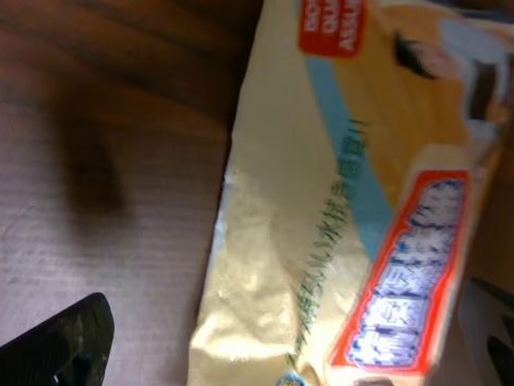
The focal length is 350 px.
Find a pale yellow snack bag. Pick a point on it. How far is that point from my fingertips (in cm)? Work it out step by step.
Where the fingertips would meet: pixel (275, 319), depth ≈ 9.5 cm
Pale yellow snack bag: pixel (378, 90), depth ≈ 9.2 cm
Ahead = object depth − fingertip depth = 9.2 − 9.5 = -0.3 cm
Right of the fingertips ≈ 2.7 cm
Down from the fingertips ≈ -6.2 cm
Total distance = √(ahead² + right² + down²) = √((-0.3)² + 2.7² + (-6.2)²) = 6.8 cm
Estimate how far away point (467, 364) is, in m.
0.216
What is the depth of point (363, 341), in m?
0.121
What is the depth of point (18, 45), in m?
0.102
